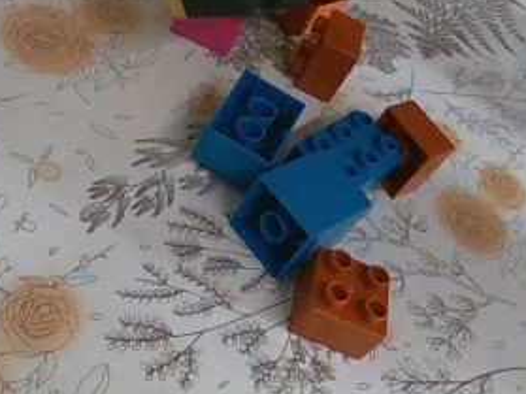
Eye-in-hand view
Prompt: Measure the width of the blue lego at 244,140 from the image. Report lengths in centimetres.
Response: Roughly 3.2 centimetres.

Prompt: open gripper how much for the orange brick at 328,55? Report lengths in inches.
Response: Something like 1.1 inches.

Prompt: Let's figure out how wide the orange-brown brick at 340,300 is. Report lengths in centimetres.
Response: Best guess: 3.6 centimetres.

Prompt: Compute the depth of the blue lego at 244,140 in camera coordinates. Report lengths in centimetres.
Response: Looks like 30.7 centimetres.

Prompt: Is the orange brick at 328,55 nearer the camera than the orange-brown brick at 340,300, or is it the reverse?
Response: The orange-brown brick is closer to the camera.

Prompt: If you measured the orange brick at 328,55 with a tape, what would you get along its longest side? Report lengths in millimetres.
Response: Probably 42 millimetres.

